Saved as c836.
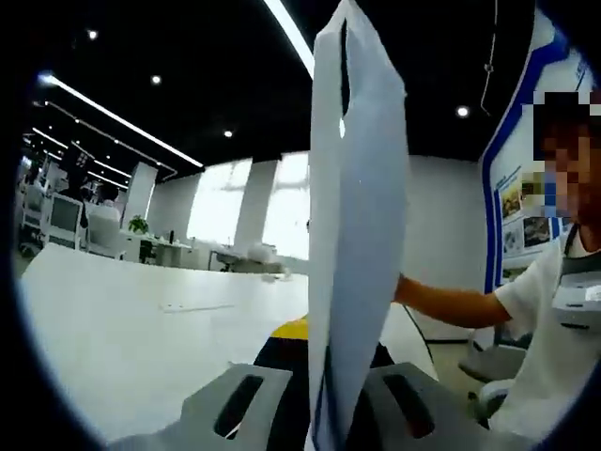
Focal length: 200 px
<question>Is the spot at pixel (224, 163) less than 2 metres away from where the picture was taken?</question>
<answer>No.</answer>
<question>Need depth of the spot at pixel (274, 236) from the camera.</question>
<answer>About 3.04 metres.</answer>
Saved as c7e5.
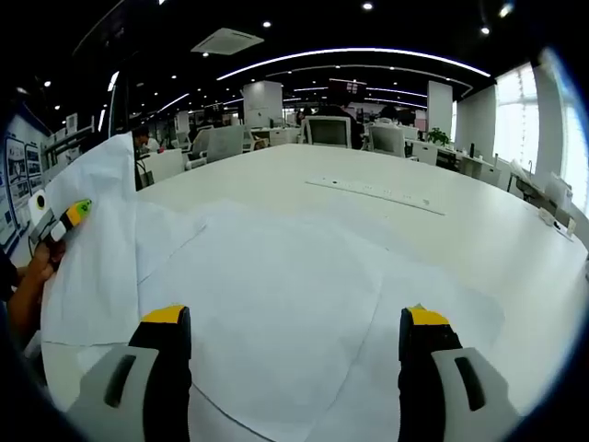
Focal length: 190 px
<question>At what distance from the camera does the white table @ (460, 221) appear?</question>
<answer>About 0.25 metres.</answer>
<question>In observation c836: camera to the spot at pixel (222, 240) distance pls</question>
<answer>About 3.42 metres.</answer>
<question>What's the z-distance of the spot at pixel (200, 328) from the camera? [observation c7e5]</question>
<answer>About 0.12 metres.</answer>
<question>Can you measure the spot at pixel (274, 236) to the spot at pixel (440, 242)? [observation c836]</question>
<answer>About 2.40 metres.</answer>
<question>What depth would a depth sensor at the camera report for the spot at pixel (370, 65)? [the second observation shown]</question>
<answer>About 3.44 metres.</answer>
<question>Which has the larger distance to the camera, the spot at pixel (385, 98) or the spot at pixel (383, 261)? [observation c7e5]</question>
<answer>The spot at pixel (385, 98).</answer>
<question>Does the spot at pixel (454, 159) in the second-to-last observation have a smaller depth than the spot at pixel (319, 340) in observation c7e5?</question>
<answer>No.</answer>
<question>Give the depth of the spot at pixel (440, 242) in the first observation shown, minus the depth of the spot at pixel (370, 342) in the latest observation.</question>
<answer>2.07 metres.</answer>
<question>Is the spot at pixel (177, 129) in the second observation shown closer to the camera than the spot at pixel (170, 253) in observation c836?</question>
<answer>No.</answer>
